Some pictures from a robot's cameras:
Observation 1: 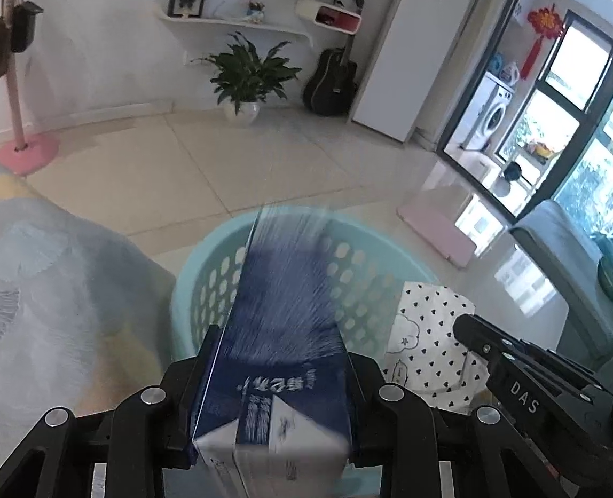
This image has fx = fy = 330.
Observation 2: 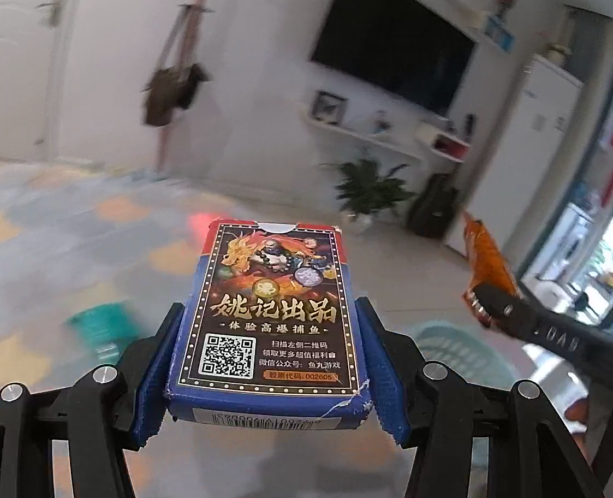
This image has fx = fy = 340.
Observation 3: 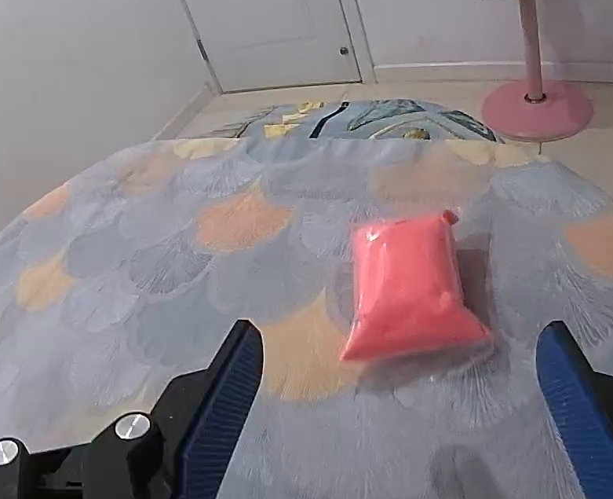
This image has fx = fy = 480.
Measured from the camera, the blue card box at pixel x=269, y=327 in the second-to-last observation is 97 mm away.
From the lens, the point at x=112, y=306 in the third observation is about 245 mm away.
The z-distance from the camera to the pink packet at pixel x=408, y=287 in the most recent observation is 168 mm.
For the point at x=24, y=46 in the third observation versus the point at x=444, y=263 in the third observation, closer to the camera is the point at x=444, y=263 in the third observation.
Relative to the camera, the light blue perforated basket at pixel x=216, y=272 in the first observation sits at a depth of 267 mm.
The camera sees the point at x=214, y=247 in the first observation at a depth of 260 mm.
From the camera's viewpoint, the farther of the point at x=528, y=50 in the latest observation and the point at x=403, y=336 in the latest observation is the point at x=528, y=50 in the latest observation.
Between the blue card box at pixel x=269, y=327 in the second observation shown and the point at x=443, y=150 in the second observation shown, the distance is 2380 mm.
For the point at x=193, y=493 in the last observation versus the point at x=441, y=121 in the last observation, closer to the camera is the point at x=193, y=493 in the last observation.
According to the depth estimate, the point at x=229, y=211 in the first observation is 1286 mm from the camera.
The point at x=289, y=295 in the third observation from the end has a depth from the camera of 107 mm.
